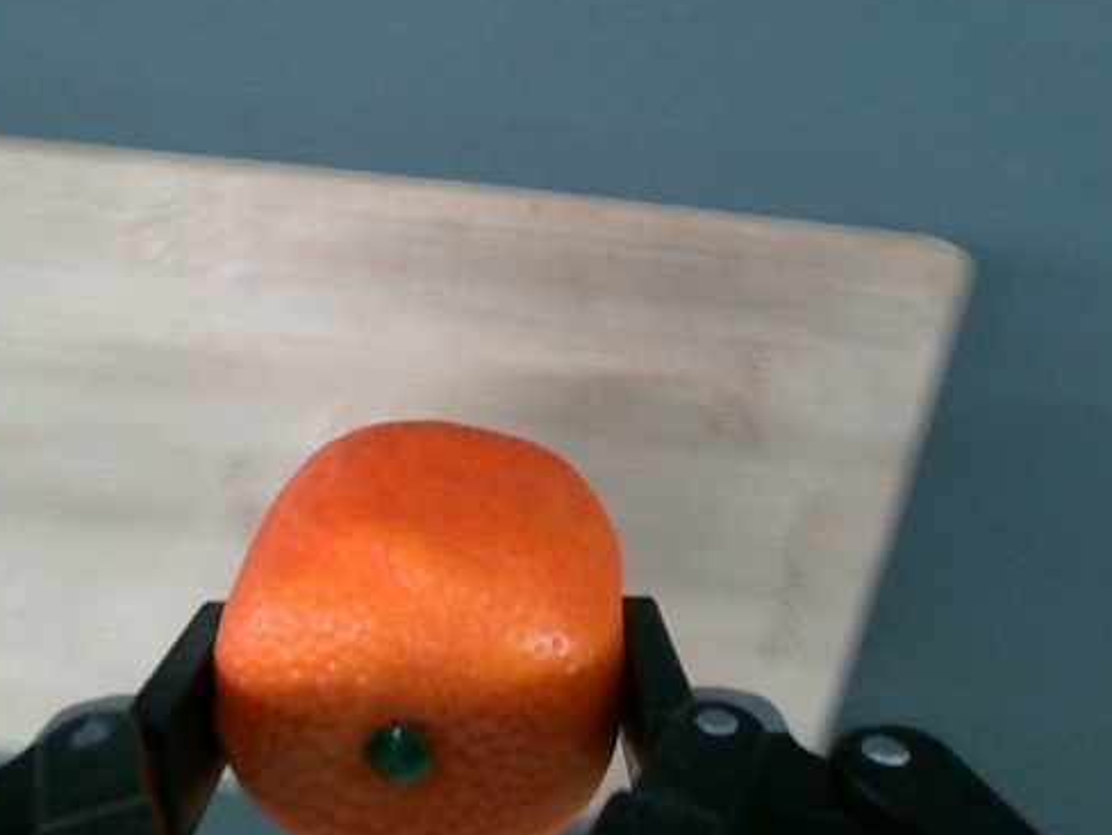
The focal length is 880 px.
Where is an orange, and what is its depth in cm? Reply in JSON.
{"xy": [417, 656], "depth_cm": 12.1}
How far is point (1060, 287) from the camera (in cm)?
27.1
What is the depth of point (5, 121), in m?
0.267
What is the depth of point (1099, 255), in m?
0.267
